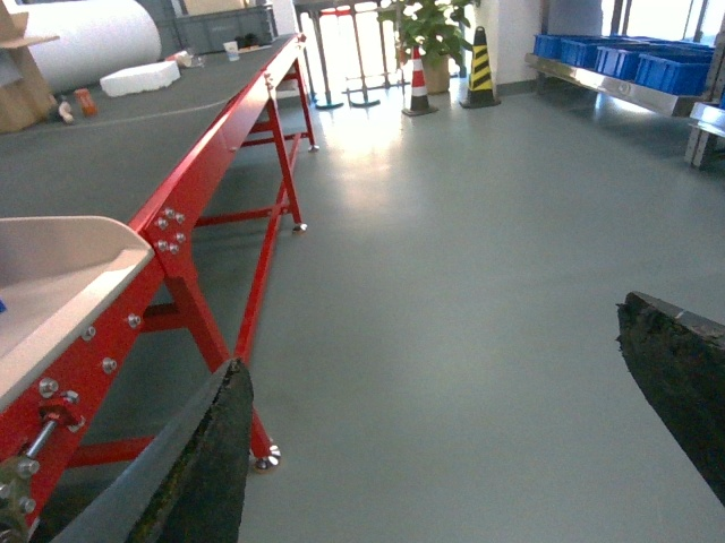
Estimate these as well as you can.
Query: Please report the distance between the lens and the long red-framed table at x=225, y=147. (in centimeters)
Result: Approx. 116.7 centimeters.
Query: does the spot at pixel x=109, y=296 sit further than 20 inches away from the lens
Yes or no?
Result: No.
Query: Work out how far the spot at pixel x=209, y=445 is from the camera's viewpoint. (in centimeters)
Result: Approx. 7.5 centimeters.
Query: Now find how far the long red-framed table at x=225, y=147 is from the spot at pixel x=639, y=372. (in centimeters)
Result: Approx. 120.9 centimeters.
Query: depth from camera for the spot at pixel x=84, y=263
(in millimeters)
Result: Approx. 299 millimeters.
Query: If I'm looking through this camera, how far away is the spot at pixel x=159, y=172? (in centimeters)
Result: Approx. 92.3 centimeters.
